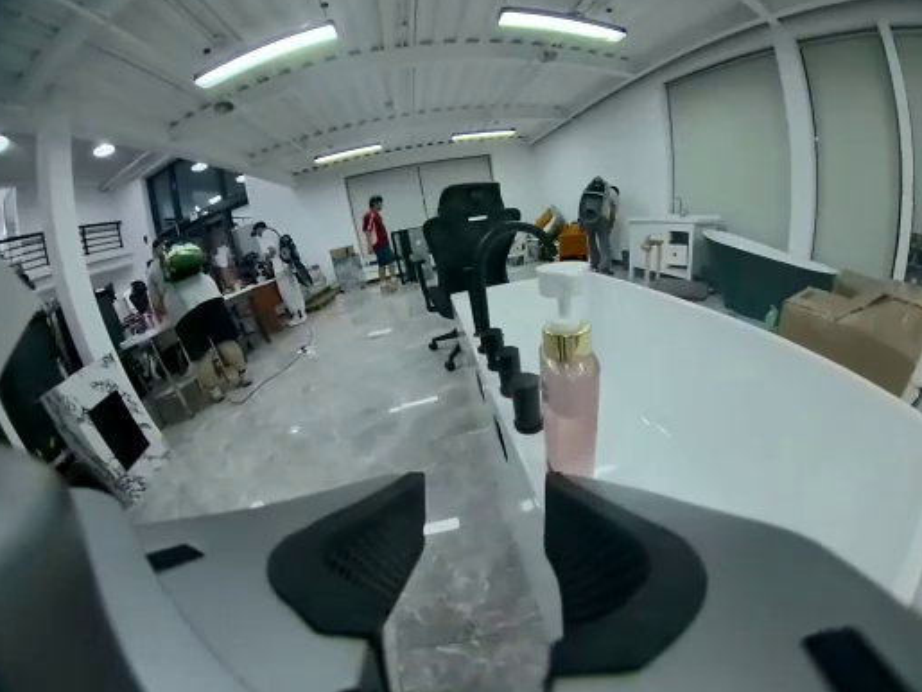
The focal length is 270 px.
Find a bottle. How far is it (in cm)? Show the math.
Location: (571, 368)
Edges: (540, 370), (599, 368)
Size in pixels = sqrt((599 - 540)^2 + (370 - 368)^2) = 59 px
True size: about 4.3 cm
Depth = focal length * true size / size in pixels = 270 * 4.3 / 59 = 19.7 cm
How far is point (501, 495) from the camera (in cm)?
89.1
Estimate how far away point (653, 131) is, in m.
2.513
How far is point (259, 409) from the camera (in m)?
1.594
